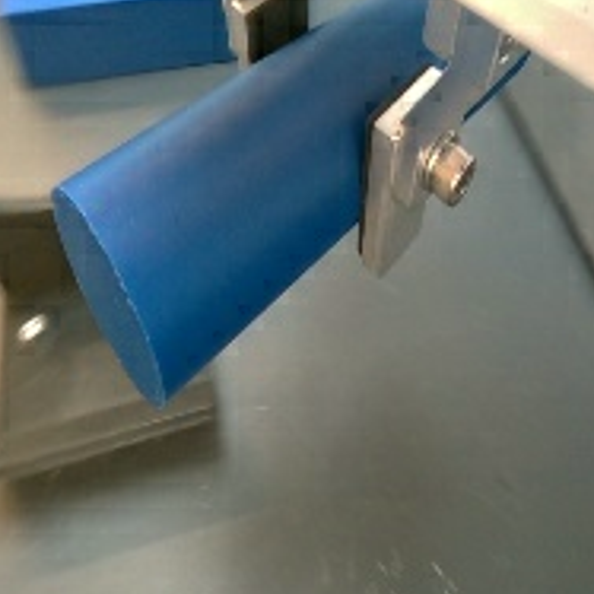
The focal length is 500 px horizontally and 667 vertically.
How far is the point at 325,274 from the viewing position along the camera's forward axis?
31.9 cm

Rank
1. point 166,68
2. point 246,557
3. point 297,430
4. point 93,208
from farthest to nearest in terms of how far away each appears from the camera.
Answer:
point 166,68
point 297,430
point 246,557
point 93,208

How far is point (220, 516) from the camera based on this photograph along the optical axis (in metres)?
0.256

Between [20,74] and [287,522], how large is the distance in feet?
1.115

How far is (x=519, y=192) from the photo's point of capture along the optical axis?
1.148ft

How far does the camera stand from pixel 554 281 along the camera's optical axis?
0.318 meters

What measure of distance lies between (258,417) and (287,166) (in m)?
0.185

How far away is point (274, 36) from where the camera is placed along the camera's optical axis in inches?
5.28

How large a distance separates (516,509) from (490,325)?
84 mm

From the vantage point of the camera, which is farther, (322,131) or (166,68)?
(166,68)

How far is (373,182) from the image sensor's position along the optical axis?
11.4 cm

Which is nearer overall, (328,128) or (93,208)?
(93,208)

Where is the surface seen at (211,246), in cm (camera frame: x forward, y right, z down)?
(10.0, -1.7, -0.8)

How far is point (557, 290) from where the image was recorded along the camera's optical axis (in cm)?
31.5

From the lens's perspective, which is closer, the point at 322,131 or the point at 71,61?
the point at 322,131

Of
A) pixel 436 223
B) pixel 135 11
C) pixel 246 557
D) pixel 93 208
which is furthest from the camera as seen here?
pixel 135 11

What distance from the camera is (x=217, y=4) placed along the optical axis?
0.371 m

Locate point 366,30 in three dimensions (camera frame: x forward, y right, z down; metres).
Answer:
(0.130, 0.019, -0.053)

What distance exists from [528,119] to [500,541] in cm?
23.6

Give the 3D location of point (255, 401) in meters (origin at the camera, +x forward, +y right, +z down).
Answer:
(0.282, -0.023, 0.044)

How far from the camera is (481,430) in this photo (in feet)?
0.905

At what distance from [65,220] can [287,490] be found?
0.186 metres

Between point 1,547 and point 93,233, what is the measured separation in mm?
216
